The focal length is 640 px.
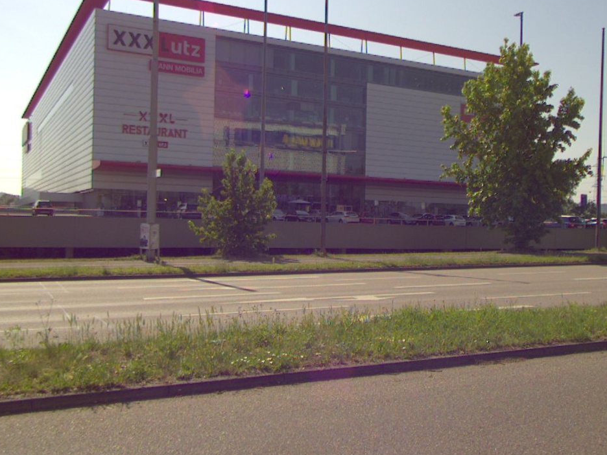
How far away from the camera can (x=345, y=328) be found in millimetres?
7124

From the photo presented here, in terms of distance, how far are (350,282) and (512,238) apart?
19.6 m

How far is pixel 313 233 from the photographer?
3267cm

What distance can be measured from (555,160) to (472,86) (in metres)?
5.50

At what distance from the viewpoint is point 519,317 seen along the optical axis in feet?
26.1

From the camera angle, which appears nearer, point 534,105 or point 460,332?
point 460,332

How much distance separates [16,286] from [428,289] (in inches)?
366

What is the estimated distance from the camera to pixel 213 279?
16679 mm

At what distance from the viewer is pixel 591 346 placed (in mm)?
6976

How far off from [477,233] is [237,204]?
59.0 feet

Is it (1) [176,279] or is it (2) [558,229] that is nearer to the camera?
(1) [176,279]

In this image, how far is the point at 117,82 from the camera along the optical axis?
260 feet

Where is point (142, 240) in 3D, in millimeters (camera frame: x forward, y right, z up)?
(22897, -5805, -461)

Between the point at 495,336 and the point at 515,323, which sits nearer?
the point at 495,336

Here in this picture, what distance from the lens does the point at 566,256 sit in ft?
84.4

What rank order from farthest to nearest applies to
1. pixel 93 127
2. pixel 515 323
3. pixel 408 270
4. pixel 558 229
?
1. pixel 93 127
2. pixel 558 229
3. pixel 408 270
4. pixel 515 323

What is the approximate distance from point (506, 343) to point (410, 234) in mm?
29183

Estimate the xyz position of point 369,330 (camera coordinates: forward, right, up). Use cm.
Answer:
(638, 66, -98)

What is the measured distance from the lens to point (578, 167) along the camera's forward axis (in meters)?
32.2

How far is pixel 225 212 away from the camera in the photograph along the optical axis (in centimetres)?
2578

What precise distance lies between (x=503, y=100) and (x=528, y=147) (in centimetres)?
261

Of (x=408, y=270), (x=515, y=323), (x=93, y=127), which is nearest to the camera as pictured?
(x=515, y=323)

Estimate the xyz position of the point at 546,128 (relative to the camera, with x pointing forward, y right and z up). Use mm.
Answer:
(31780, 12047, 4764)
